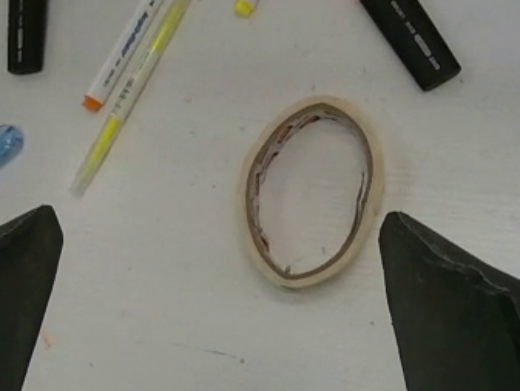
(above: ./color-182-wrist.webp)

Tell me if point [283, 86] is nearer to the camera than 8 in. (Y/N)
N.

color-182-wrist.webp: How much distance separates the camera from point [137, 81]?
Close to 14.7 in.

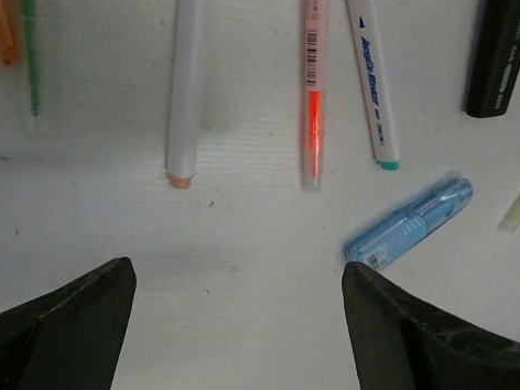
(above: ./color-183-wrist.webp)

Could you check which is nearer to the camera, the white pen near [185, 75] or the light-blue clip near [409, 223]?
The white pen is nearer the lens.

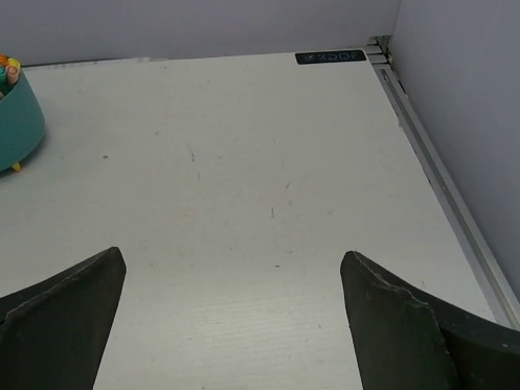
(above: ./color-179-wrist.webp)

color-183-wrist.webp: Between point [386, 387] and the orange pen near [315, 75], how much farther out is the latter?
Just about 4.0 in.

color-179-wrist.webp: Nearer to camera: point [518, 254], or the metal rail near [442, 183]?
Point [518, 254] is in front.

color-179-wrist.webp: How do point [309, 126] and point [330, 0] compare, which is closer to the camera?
Looks like point [309, 126].

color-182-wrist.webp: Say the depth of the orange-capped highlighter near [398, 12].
Approximately 13.1 in.

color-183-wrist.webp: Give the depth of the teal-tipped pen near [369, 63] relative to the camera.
Its depth is about 8.2 in.

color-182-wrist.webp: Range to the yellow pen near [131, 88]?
It's about 14.6 in away.

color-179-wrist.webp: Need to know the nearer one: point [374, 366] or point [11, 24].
Point [374, 366], by the look of it.

